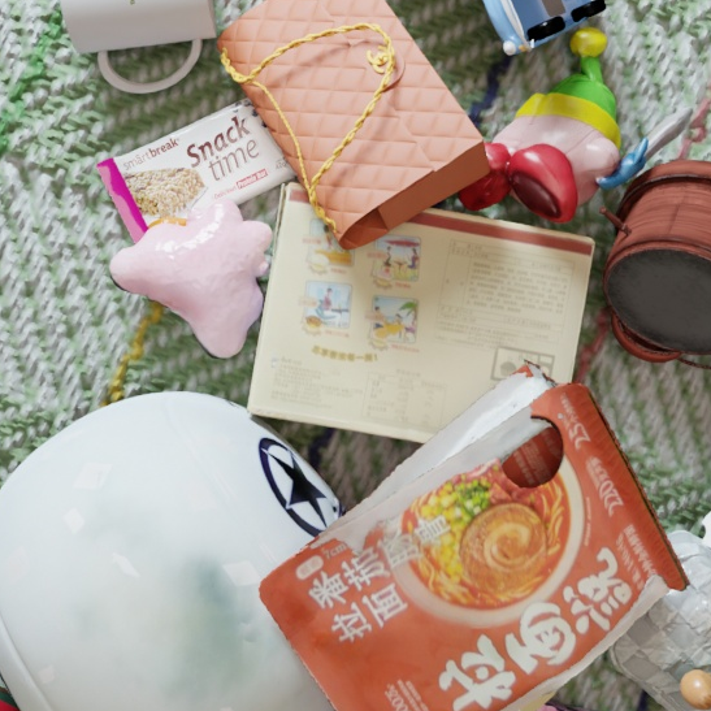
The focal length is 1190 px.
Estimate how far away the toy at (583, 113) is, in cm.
78.3
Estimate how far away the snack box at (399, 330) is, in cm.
79.4
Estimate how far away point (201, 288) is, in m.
0.76
